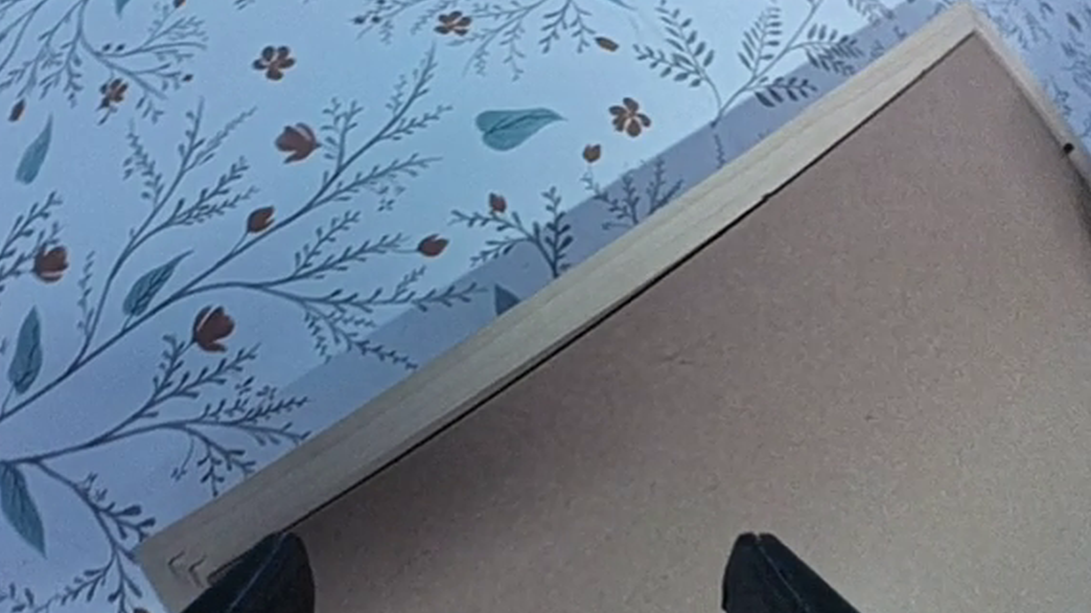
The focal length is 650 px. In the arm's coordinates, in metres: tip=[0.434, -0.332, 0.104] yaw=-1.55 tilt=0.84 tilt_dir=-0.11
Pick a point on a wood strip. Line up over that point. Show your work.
Wood strip: pixel (181, 558)
Spot straight below the gripper: (481, 540)
Error right in the image ≈ -0.083 m
Error up in the image ≈ -0.012 m
Image right, in the arm's axes = (cos(yaw), sin(yaw)) = (cos(-1.55), sin(-1.55)) = (0.021, -1.000)
Image up, in the arm's axes = (-sin(yaw), cos(yaw)) = (1.000, 0.021)
Move = error right × image right + error up × image up = -0.083 × (0.021, -1.000) + (-0.012) × (1.000, 0.021) = (-0.014, 0.083) m
Goal = tip + move = (0.434, -0.332) + (-0.014, 0.083) = (0.420, -0.249) m
Distance to move = √((-0.014)² + 0.083²) = 0.084 m
Lined up before the move (within 0.02 m)? 0.084 ≥ 0.02, so no
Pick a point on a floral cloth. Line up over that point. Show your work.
Floral cloth: pixel (278, 131)
Spot straight below the gripper: (481, 540)
Error right in the image ≈ -0.076 m
Error up in the image ≈ 0.137 m
Image right, in the arm's axes = (cos(yaw), sin(yaw)) = (cos(-1.55), sin(-1.55)) = (0.021, -1.000)
Image up, in the arm's axes = (-sin(yaw), cos(yaw)) = (1.000, 0.021)
Move = error right × image right + error up × image up = -0.076 × (0.021, -1.000) + 0.137 × (1.000, 0.021) = (0.135, 0.079) m
Goal = tip + move = (0.434, -0.332) + (0.135, 0.079) = (0.569, -0.253) m
Distance to move = √(0.135² + 0.079²) = 0.156 m
Lined up before the move (within 0.02 m)? 0.156 ≥ 0.02, so no
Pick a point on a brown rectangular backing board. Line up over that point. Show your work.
Brown rectangular backing board: pixel (882, 376)
Spot straight below the gripper: (481, 540)
Error right in the image ≈ 0.135 m
Error up in the image ≈ 0.044 m
Image right, in the arm's axes = (cos(yaw), sin(yaw)) = (cos(-1.55), sin(-1.55)) = (0.021, -1.000)
Image up, in the arm's axes = (-sin(yaw), cos(yaw)) = (1.000, 0.021)
Move = error right × image right + error up × image up = 0.135 × (0.021, -1.000) + 0.044 × (1.000, 0.021) = (0.047, -0.134) m
Goal = tip + move = (0.434, -0.332) + (0.047, -0.134) = (0.481, -0.466) m
Distance to move = √(0.047² + (-0.134)²) = 0.142 m
Lined up before the move (within 0.02 m)? 0.142 ≥ 0.02, so no
